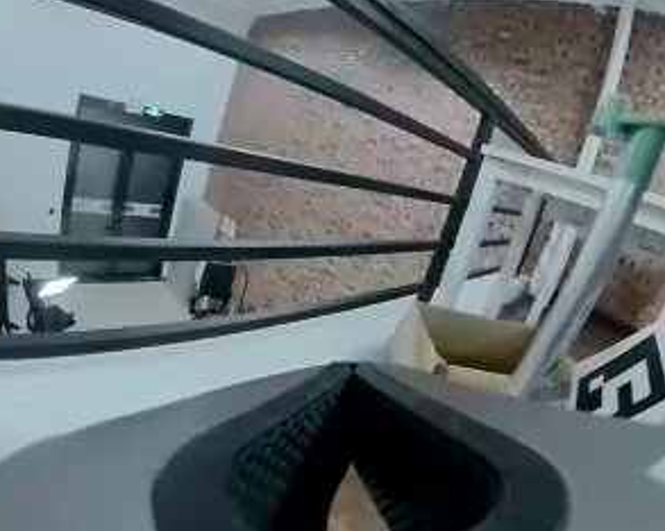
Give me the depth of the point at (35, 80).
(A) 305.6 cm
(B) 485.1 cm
A
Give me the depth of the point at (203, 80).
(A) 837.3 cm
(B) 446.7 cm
B
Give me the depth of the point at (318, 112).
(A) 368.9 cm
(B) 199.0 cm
A
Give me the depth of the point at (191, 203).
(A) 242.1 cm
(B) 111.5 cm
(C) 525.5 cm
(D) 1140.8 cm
C
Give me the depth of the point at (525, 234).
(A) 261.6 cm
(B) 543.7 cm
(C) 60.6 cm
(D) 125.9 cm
D
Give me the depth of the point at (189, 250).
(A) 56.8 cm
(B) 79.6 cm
A
